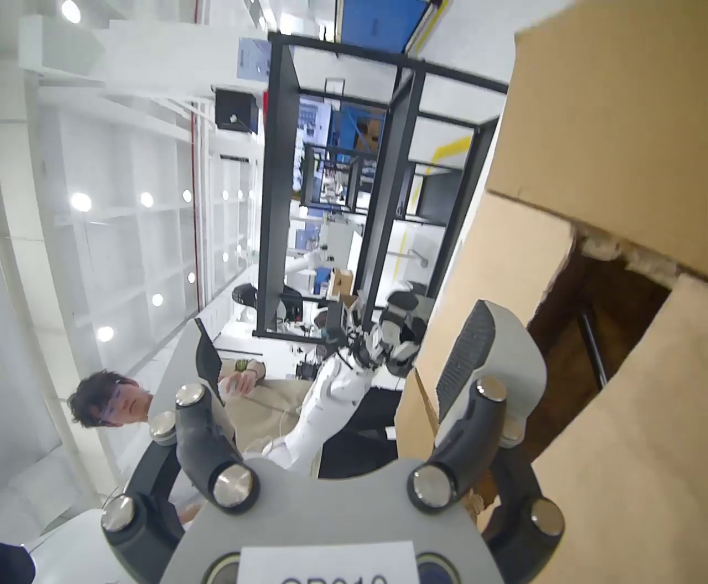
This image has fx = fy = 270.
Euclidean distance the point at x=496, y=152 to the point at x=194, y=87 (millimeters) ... 4146
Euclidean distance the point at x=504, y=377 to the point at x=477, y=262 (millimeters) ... 191
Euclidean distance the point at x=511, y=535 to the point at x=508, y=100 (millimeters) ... 266
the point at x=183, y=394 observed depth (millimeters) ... 78
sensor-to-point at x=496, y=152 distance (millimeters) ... 216
